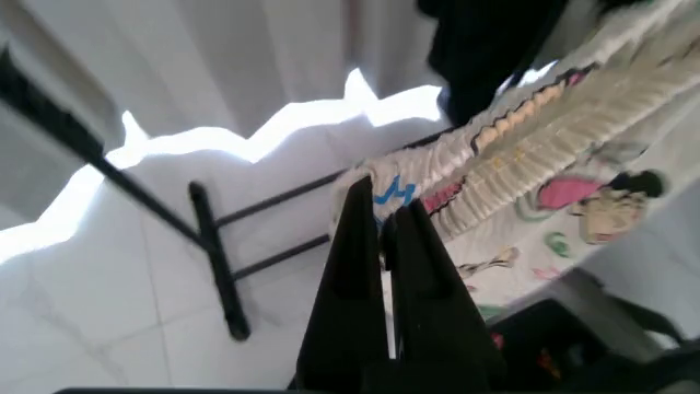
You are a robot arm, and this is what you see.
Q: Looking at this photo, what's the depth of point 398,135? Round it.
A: ~96cm
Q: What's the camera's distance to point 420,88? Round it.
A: ~102cm
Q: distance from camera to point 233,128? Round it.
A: ~87cm
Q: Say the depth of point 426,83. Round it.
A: ~102cm
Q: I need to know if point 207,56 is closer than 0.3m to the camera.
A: nope
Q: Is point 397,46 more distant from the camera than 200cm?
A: nope
